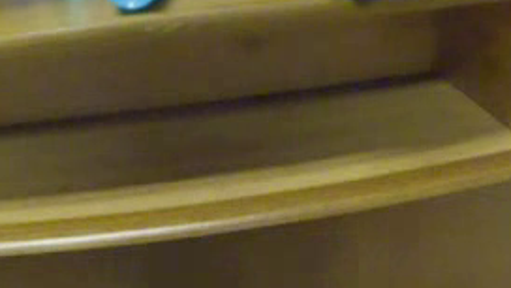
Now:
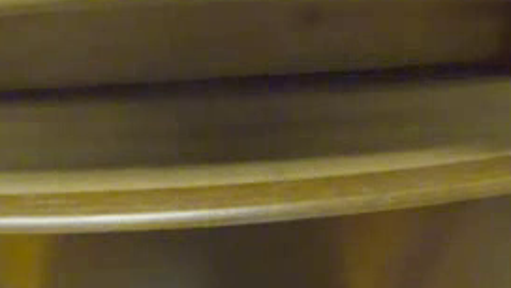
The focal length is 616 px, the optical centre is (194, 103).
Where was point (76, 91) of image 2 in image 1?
[34, 122]
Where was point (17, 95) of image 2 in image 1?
out of view
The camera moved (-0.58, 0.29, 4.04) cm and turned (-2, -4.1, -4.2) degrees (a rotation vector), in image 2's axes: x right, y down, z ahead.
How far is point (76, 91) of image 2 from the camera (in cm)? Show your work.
In image 1: (34, 122)
Lens distortion: small
With the camera's turn undone = (34, 122) rotated by (2, 4.1, 4.2) degrees = (80, 90)
Disparity in x = 80 − 76 = 4 px, too small to triangulate
Depth by eye ≈ 46.5 cm
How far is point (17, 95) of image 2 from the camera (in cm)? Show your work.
In image 1: out of view, so can't triangulate
Depth by eye ≈ 46.3 cm
